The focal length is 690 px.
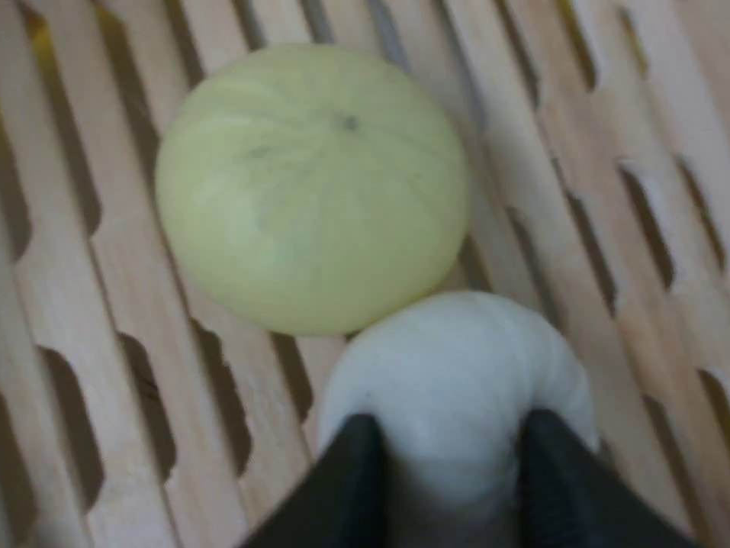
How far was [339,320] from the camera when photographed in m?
0.141

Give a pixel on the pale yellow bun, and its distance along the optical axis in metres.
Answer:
(313,186), 0.132 metres

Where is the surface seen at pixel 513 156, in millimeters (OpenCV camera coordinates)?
(36, -29, 167)

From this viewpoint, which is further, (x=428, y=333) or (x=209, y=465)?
(x=209, y=465)

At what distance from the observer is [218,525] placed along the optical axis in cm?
14.4

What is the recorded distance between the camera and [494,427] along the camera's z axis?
0.103m

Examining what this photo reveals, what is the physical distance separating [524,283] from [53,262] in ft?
0.338

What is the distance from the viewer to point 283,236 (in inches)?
5.15

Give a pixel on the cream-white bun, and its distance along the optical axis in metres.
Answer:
(453, 359), 0.108 metres

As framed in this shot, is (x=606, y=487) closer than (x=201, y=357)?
Yes

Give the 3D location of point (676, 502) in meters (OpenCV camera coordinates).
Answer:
(0.071, 0.052, 0.152)

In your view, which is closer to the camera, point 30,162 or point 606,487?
point 606,487

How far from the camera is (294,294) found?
13.6cm

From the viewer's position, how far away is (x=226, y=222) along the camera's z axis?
13.2 cm

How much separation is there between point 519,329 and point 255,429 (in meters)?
0.064

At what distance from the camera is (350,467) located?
0.094m

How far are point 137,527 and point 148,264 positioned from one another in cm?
5.4

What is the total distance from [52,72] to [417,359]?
0.114 meters

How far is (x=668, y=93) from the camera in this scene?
6.72 inches
